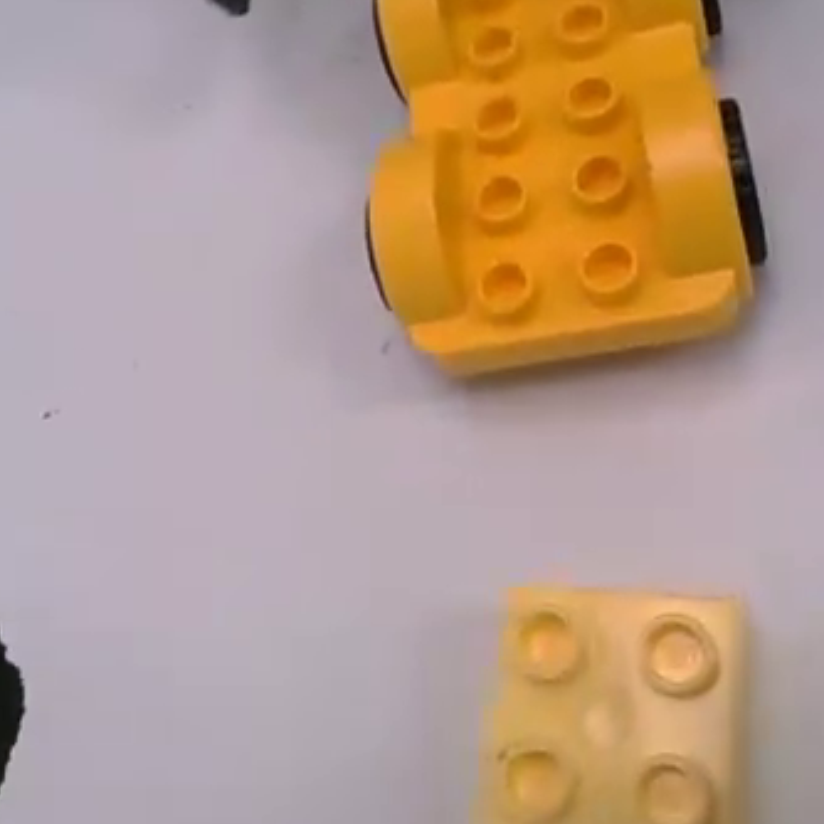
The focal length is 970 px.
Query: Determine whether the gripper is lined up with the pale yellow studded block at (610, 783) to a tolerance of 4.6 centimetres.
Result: Yes
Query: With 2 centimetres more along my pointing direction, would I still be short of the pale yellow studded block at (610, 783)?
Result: No
